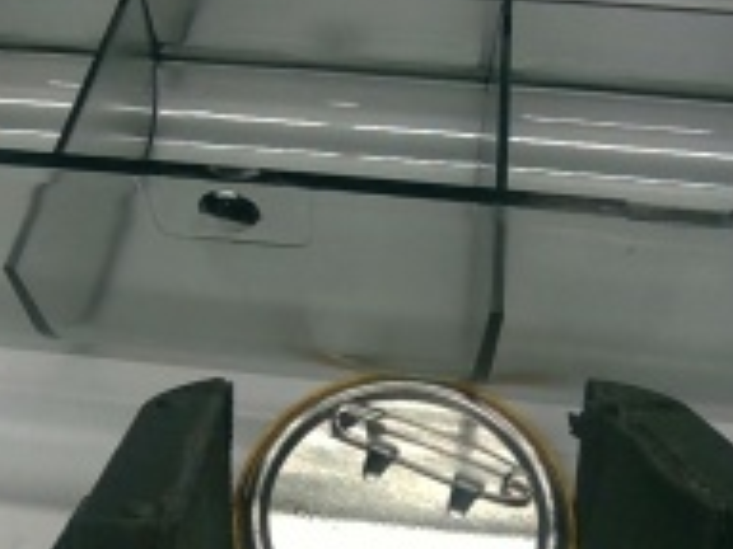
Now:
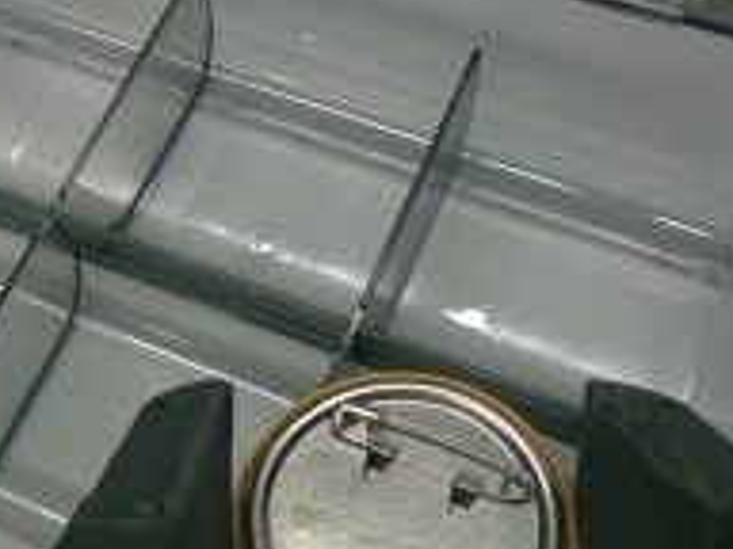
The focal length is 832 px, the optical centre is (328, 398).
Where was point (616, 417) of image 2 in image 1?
on the gripper
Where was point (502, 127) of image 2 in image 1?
out of view
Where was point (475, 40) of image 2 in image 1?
out of view
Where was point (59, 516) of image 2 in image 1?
[194, 324]
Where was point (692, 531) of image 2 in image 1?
on the gripper
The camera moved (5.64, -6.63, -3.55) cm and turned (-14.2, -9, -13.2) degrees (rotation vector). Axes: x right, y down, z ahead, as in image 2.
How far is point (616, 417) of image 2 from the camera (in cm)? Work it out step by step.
Same point in image 1: it moves with the camera, so can't triangulate
Estimated depth ≈ 8.8 cm
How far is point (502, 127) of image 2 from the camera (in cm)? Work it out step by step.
Same point in image 1: out of view, so can't triangulate
Estimated depth ≈ 17.1 cm
